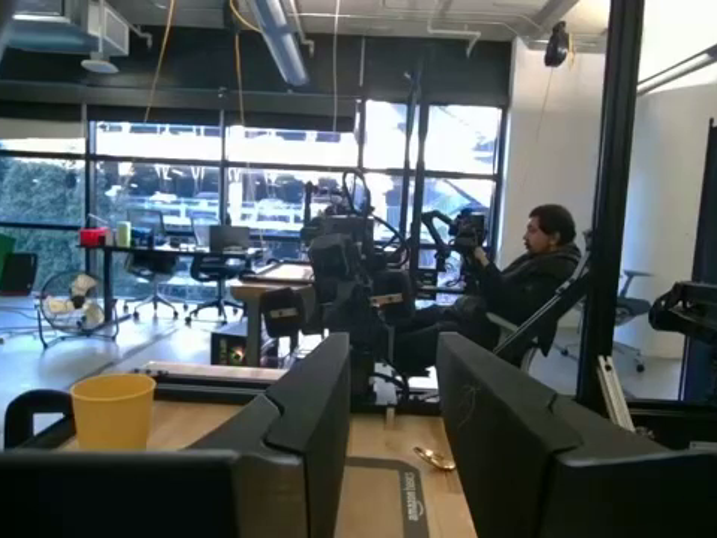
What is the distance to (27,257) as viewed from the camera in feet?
14.881

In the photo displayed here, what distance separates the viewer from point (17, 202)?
182.25 inches

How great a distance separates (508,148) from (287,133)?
2001mm

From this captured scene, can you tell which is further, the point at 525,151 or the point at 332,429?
the point at 525,151

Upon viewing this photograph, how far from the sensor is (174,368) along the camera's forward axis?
2.842 ft

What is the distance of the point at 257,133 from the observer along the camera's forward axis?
14.819ft

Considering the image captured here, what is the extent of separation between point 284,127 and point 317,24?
929mm

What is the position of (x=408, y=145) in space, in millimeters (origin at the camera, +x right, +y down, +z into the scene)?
(451, -1117, 4406)

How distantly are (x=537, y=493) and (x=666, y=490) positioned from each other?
0.025m

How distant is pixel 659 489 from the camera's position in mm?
41

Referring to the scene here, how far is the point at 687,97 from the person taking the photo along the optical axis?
3432 millimetres

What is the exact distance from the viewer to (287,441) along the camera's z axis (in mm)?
60

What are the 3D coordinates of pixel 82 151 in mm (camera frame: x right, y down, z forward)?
(-2634, -1120, 4567)

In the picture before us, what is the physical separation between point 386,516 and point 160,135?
15.550ft

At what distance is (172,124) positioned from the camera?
4540mm

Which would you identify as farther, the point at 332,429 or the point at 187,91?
the point at 187,91

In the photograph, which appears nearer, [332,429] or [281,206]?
[332,429]
